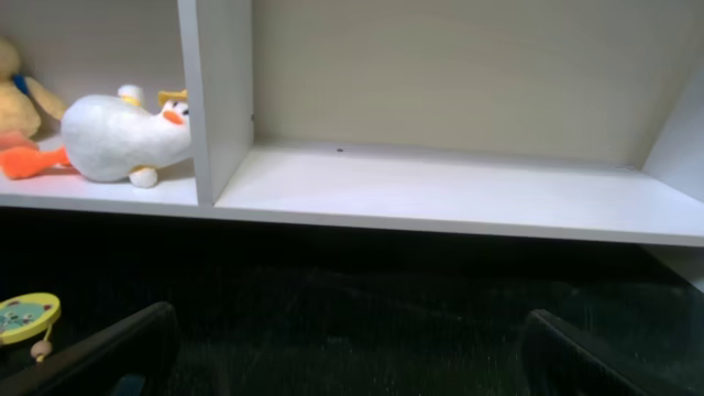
the duck plush at x=123, y=141 left/right of gripper - left
the duck plush at x=123, y=141 ahead of fingertips along the tool axis - 8 in
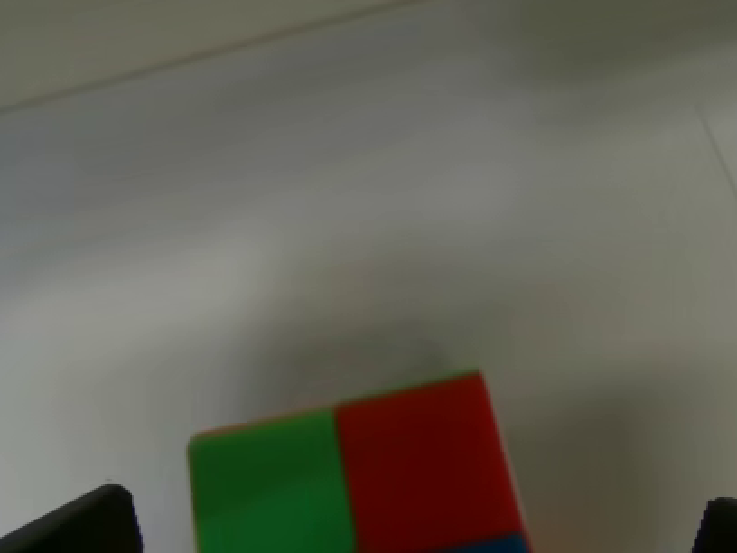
the colour cube left/right of gripper - left
